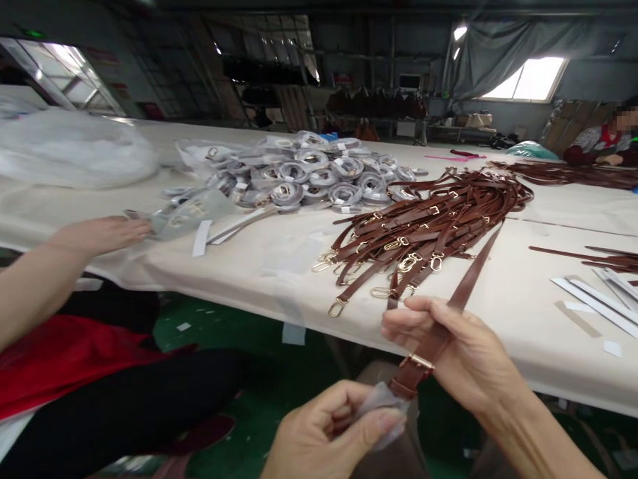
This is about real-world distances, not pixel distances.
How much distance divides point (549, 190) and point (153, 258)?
1337mm

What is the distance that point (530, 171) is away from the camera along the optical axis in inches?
37.85

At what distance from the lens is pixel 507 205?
59.4 centimetres

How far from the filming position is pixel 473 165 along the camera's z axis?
118.1cm

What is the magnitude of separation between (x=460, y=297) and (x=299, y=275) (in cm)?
35.9

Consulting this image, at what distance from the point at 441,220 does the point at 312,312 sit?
417 mm

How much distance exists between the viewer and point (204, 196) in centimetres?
77.1

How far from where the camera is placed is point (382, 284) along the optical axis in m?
0.447

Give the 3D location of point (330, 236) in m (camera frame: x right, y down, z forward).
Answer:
(0.032, -0.011, 0.624)

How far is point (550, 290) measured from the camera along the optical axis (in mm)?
334

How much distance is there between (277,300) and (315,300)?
92 millimetres

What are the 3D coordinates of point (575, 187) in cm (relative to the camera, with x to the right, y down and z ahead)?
(112.8, -31.8, 69.3)

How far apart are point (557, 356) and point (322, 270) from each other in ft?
1.531

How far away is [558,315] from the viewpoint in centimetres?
29.4

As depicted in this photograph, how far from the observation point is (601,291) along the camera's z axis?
0.297 metres

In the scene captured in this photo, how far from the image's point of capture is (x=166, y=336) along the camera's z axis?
1.361 meters

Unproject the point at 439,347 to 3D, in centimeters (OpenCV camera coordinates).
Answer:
(11.1, 14.0, 19.8)

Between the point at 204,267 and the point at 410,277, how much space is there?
1.485 feet
